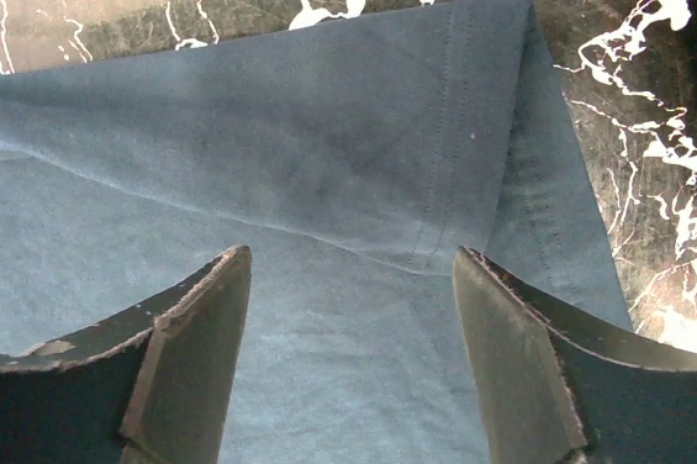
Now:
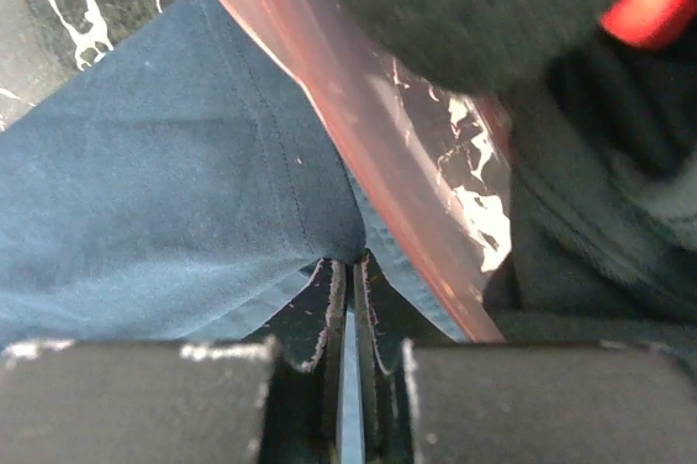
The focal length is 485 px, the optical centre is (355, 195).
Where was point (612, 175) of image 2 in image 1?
out of view
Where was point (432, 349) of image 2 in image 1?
on the gripper
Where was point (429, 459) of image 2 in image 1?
on the gripper
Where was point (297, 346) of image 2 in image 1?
on the gripper
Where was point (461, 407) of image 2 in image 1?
on the gripper
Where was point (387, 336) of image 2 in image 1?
on the gripper
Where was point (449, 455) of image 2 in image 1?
on the gripper
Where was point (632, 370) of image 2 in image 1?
on the gripper
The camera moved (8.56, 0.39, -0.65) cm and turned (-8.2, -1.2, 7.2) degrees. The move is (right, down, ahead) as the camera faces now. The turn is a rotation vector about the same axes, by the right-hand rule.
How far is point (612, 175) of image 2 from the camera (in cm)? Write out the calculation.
Same point in image 1: out of view, so can't triangulate
Estimated depth ~ 7.3 cm
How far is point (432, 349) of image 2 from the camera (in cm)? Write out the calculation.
Same point in image 1: it moves with the camera, so can't triangulate
Estimated depth ~ 3.4 cm
